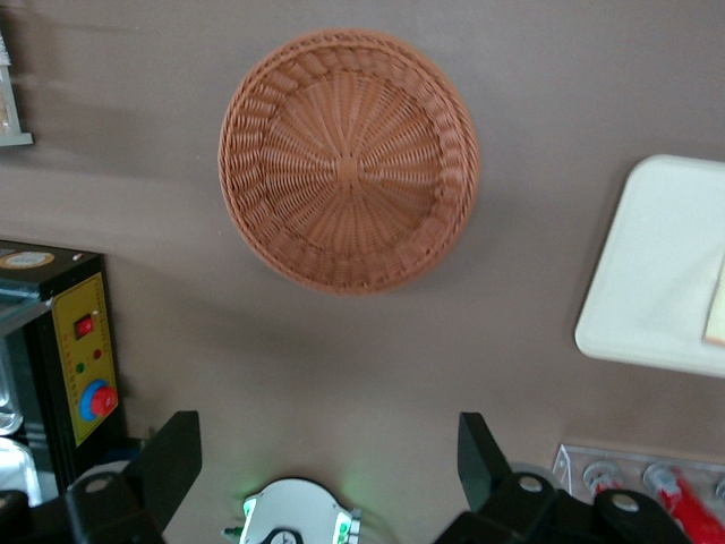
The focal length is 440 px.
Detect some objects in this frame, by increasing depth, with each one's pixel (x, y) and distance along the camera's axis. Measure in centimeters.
1. round brown wicker basket: [348, 159]; 52.7 cm
2. white plastic tray: [649, 298]; 56.4 cm
3. black and yellow machine: [61, 413]; 57.1 cm
4. red tube: [677, 496]; 60.2 cm
5. red tube: [599, 476]; 65.1 cm

